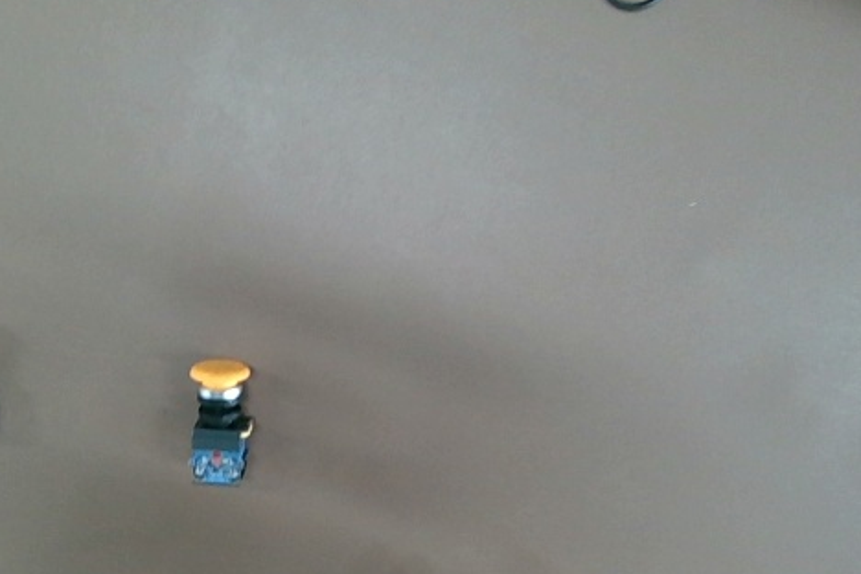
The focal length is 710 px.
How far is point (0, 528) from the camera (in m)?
0.518
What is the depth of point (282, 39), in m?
0.440
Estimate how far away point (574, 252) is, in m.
0.466
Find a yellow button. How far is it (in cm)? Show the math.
Position in the image: (219, 374)
Endpoints: (190, 375), (249, 375)
Size in pixels = 249 - 190 = 59 px
True size ~ 3.8 cm
Distance from the camera = focal length * true size / size in pixels = 710 * 3.8 / 59 = 45.7 cm
